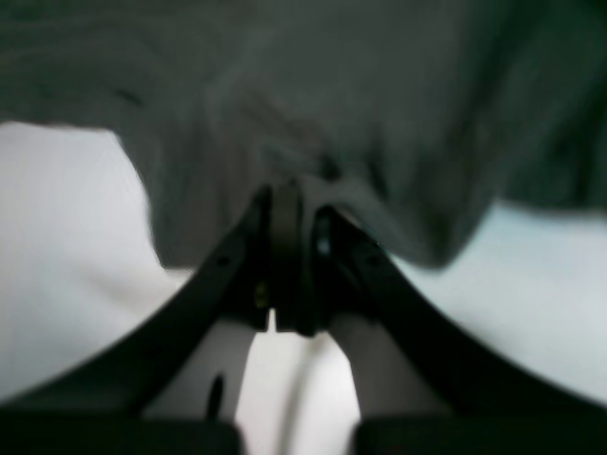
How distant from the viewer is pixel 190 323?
0.062 m

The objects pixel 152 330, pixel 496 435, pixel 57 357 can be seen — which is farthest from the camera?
pixel 57 357

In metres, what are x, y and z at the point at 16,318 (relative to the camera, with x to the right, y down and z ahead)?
(-0.218, 0.069, 0.258)

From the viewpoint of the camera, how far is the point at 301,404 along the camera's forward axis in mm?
187

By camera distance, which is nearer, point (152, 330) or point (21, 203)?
point (152, 330)

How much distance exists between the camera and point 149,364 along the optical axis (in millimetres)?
53

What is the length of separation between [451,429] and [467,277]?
0.131 metres

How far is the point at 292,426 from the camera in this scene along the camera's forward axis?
0.188 metres

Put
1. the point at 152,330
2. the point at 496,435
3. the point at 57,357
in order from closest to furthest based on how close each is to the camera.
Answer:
the point at 496,435
the point at 152,330
the point at 57,357

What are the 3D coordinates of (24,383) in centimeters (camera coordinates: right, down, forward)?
(-21.2, 11.9, 25.7)

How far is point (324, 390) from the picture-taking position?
0.600 ft

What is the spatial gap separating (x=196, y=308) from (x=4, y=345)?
297 millimetres

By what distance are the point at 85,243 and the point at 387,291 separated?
0.235 meters

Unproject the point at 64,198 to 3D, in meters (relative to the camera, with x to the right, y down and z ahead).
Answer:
(-0.168, -0.021, 0.241)

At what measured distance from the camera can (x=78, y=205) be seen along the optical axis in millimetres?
237

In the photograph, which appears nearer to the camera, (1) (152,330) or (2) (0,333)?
(1) (152,330)

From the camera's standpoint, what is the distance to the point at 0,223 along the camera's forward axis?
263 millimetres

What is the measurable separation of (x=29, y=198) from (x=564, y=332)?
33.6cm

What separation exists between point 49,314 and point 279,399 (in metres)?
0.183

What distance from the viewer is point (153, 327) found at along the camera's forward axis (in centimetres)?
6.2

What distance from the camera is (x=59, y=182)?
0.242 metres

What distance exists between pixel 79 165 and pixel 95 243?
2.15 inches
